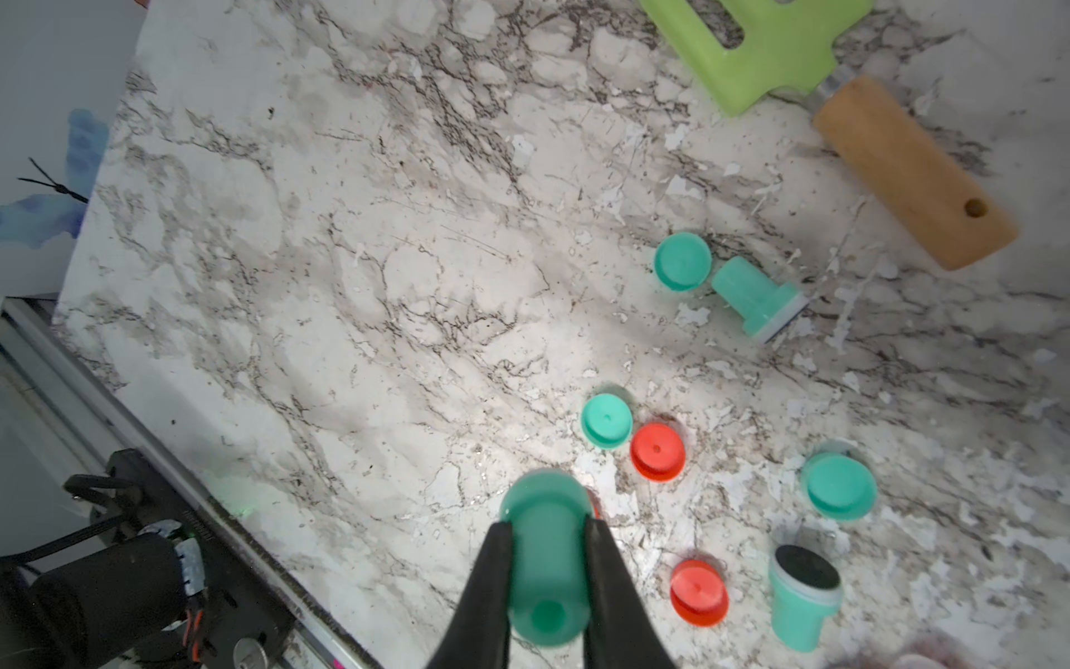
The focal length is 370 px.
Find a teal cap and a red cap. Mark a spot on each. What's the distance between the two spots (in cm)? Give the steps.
Teal cap: at (681, 256), depth ~ 18.6 cm
Red cap: at (659, 456), depth ~ 19.1 cm
Gap across the image ~ 9.4 cm
Depth gap = 19.1 - 18.6 = 0.5 cm
Total distance = sqrt(gap across the image**2 + depth gap**2) = sqrt(9.4**2 + 0.5**2) = 9.4 cm
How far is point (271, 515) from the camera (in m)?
0.27
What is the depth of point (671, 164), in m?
0.19
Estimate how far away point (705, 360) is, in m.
0.19
